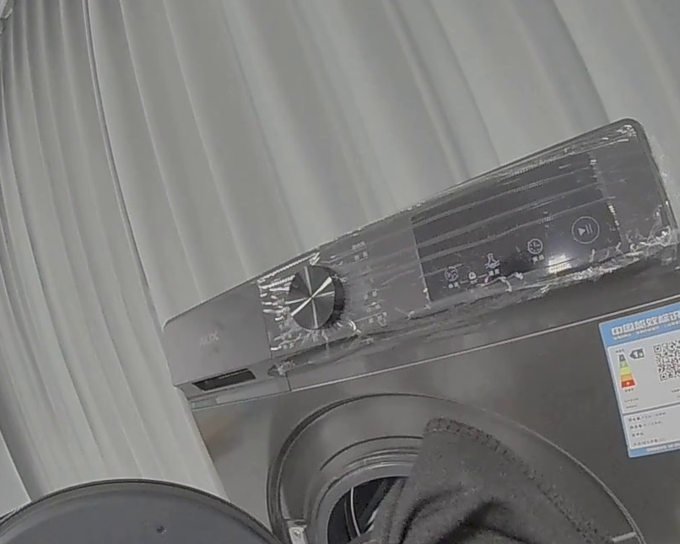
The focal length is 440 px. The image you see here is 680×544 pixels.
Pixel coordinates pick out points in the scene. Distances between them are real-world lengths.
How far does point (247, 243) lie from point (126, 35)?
824 mm

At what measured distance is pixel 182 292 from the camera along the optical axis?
1205 mm

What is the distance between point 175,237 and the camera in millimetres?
1190

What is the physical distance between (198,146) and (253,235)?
28.3 cm

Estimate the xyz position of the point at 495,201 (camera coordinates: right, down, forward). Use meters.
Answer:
(0.116, -0.055, 0.317)

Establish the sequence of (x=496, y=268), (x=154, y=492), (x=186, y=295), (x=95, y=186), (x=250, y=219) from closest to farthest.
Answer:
(x=496, y=268) → (x=154, y=492) → (x=250, y=219) → (x=186, y=295) → (x=95, y=186)

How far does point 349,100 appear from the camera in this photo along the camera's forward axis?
0.904 metres

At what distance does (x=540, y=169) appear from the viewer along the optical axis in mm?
298

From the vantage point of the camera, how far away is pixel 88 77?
137.8 centimetres

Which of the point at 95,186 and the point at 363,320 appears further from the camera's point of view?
the point at 95,186

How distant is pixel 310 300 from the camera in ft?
1.348

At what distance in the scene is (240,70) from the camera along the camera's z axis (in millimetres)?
1052

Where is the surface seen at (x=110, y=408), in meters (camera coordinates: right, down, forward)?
(-0.937, 0.532, 1.621)

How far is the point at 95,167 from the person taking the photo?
1396mm

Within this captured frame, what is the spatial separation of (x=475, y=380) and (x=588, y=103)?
548 millimetres

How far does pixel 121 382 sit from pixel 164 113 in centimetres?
96.4

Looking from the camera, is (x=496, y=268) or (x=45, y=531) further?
(x=45, y=531)

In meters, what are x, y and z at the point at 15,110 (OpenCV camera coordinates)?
(-1.602, -0.822, 1.853)

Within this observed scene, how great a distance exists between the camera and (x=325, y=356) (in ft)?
1.385

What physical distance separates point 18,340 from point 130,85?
1889 mm

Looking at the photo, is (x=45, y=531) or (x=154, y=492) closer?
(x=45, y=531)

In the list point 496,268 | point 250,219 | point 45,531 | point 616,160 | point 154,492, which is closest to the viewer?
point 616,160

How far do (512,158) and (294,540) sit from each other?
2.276 ft
